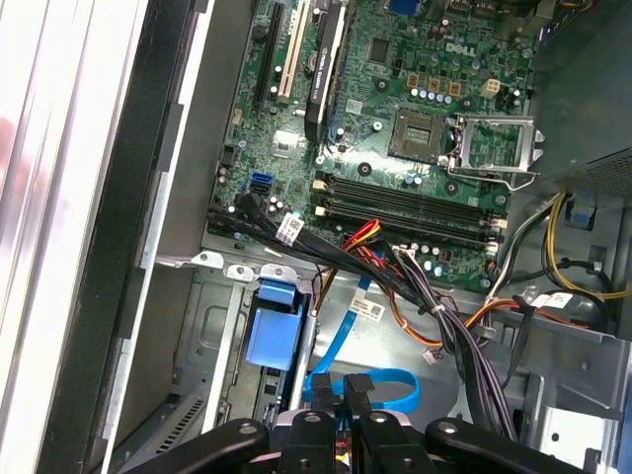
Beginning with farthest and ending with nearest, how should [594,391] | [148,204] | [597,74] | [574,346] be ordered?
[597,74] > [574,346] > [594,391] > [148,204]

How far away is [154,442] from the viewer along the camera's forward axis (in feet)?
0.772

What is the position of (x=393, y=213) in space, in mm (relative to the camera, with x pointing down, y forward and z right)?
(-22, 318, 65)

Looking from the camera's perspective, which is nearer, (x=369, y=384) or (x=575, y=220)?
(x=369, y=384)

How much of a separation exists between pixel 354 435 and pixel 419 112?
28.1cm

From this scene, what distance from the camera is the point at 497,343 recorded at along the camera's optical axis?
29.3 cm

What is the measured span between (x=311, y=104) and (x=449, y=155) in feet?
0.443

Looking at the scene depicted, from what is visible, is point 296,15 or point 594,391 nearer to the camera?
point 594,391

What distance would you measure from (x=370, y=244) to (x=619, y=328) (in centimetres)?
22.1

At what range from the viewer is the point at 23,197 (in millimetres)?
342

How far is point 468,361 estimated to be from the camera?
243 millimetres

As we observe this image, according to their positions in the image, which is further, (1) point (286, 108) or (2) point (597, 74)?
(1) point (286, 108)

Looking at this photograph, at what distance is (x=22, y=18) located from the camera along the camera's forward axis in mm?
348

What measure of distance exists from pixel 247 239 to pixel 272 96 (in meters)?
0.122

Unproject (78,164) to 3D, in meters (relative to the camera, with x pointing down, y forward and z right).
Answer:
(-0.068, 0.344, -0.208)

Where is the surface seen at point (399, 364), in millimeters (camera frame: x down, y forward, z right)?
(106, 337, 74)

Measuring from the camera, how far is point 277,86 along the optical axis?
32.7 cm

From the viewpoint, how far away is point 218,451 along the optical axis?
0.313ft

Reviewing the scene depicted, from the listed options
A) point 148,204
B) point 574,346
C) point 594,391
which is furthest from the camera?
point 574,346

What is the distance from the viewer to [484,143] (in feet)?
1.088

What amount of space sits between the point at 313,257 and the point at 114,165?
0.133 metres

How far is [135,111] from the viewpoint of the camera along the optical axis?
0.170m

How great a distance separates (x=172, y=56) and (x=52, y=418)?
0.163 m
